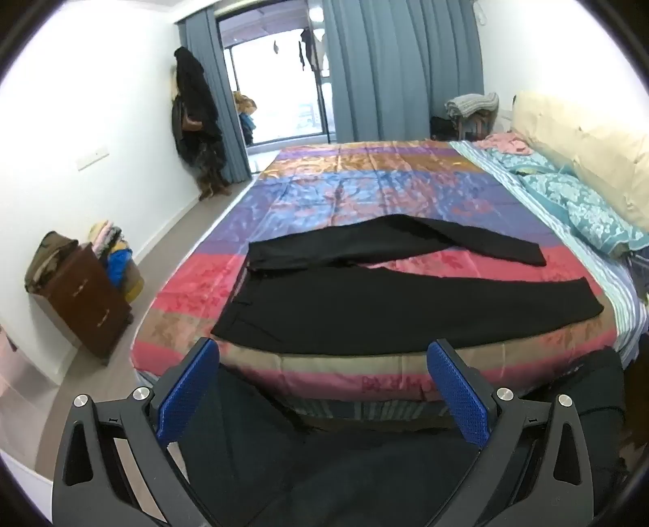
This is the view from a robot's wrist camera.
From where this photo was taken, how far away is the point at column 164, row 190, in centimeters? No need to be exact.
About 206 centimeters from the camera.
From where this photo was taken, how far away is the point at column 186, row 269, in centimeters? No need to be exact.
About 72 centimeters from the camera.
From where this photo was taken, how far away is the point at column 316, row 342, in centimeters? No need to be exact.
About 44 centimeters from the camera.
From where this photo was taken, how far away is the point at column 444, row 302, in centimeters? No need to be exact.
About 47 centimeters from the camera.
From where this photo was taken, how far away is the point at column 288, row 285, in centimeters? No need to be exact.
About 57 centimeters from the camera.
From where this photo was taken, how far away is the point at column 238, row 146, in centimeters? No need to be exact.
About 265 centimeters from the camera.
